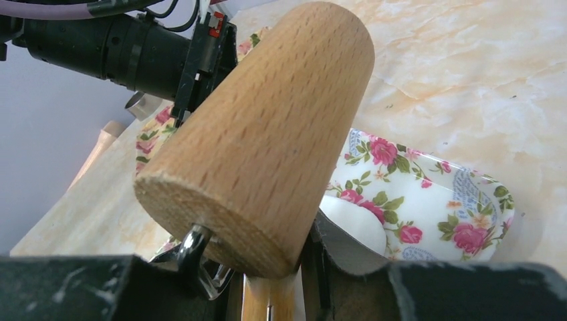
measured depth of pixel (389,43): 31.3 cm.
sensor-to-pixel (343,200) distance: 21.4 cm.
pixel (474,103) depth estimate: 21.2 cm.
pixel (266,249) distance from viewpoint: 7.8 cm.
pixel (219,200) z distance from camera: 7.0 cm.
